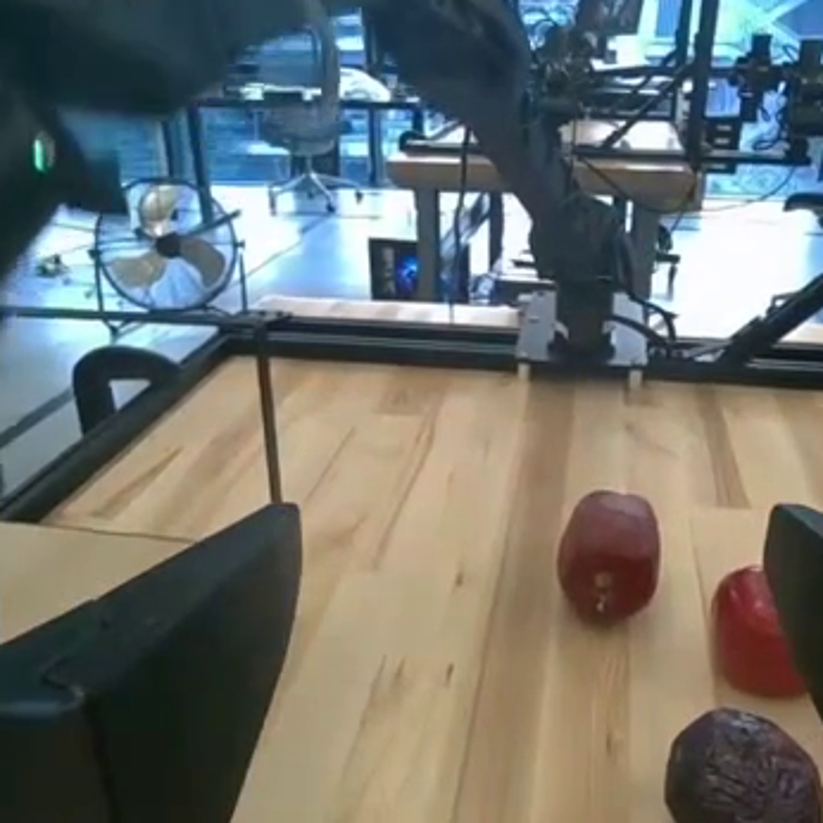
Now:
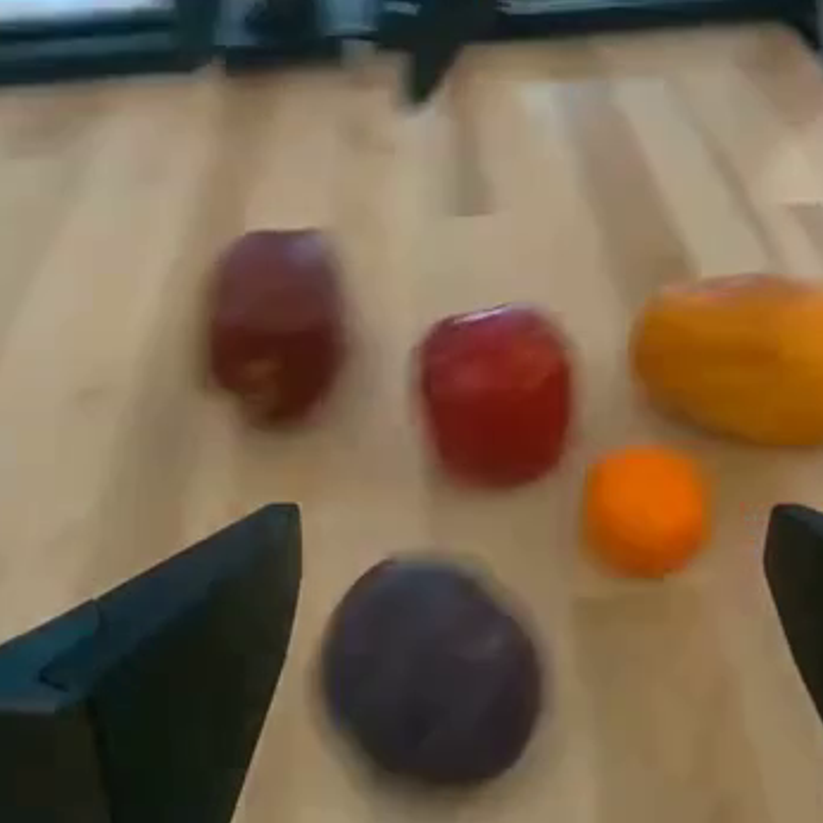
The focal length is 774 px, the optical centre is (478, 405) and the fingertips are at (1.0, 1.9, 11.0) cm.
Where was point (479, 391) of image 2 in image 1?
[771, 619]
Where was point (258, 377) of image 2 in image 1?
[603, 585]
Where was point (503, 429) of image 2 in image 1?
[779, 652]
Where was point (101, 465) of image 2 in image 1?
[473, 630]
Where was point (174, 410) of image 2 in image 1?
[522, 602]
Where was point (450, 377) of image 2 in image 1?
[743, 608]
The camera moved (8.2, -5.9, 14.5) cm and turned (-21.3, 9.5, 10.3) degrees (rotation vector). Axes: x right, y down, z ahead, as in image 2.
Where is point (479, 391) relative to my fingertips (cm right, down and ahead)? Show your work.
Match in image 1: (771, 619)
Lens distortion: small
Corrected for the turn = (771, 619) rotated by (21.3, -9.5, -10.3) degrees = (633, 283)
Parallax in x = 633 - 479 = 154 px
Pixels from centre = 633 - 478 = 155 px
Depth = (focal length × move right - pixels from centre × move ahead) / parallax = (774 × 8.2 - 155 × 14.5) / 154 = (6346.8 - 2247.5) / 154 = 4099.3 / 154 = 26.6 cm
Right of the camera = (x - centre x) × depth / focal length = (479 - 478) × 26.6 / 774 = 0.0 cm
Down from the camera = (y - centre y) × depth / focal length = (391 - 405) × 26.6 / 774 = -0.5 cm
Offset = (right, down, depth) - fingertips = (0.0, -0.5, 26.6) - (1.0, 1.9, 11.0) = (-1.0, -2.4, 15.6) cm
Between the fingers? no
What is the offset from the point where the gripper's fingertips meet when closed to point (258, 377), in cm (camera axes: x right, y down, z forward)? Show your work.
Match in image 1: (603, 585)
Lens distortion: small
Corrected for the turn = (603, 585) rotated by (21.3, -9.5, -10.3) degrees = (476, 281)
Parallax in x = 476 - 258 = 218 px
Pixels from centre = 476 - 478 = -2 px
Depth = (focal length × move right - pixels from centre × move ahead) / parallax = (774 × 8.2 - (-2) × 14.5) / 218 = (6346.8 - (-29)) / 218 = 6375.8 / 218 = 29.2 cm
Right of the camera = (x - centre x) × depth / focal length = (258 - 478) × 29.2 / 774 = -8.3 cm
Down from the camera = (y - centre y) × depth / focal length = (377 - 405) × 29.2 / 774 = -1.1 cm
Offset = (right, down, depth) - fingertips = (-8.3, -1.1, 29.2) - (1.0, 1.9, 11.0) = (-9.3, -3.0, 18.2) cm
Between the fingers? no
